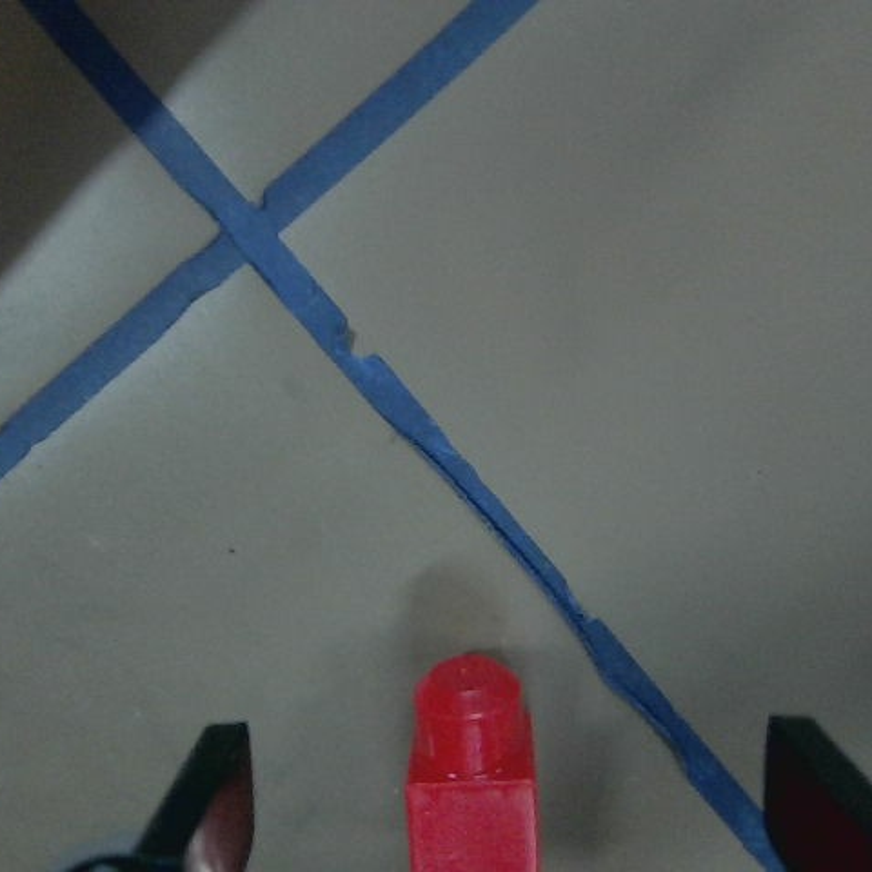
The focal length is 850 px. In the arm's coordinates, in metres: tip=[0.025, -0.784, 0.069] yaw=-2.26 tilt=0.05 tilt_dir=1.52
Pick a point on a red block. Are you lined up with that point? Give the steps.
Red block: at (471, 803)
Where the gripper would land: (497, 624)
Offset right in the image ≈ -0.007 m
Offset up in the image ≈ -0.033 m
Image right, in the arm's axes = (cos(yaw), sin(yaw)) = (cos(-2.26), sin(-2.26)) = (-0.636, -0.772)
Image up, in the arm's axes = (-sin(yaw), cos(yaw)) = (0.772, -0.636)
Move = offset right × image right + offset up × image up = -0.007 × (-0.636, -0.772) + (-0.033) × (0.772, -0.636) = (-0.021, 0.026) m
New position = tip + move = (0.025, -0.784) + (-0.021, 0.026) = (0.004, -0.758) m
Distance to move = √((-0.021)² + 0.026²) = 0.033 m
Lined up (within 0.02 m)? 0.033 ≥ 0.02, so no
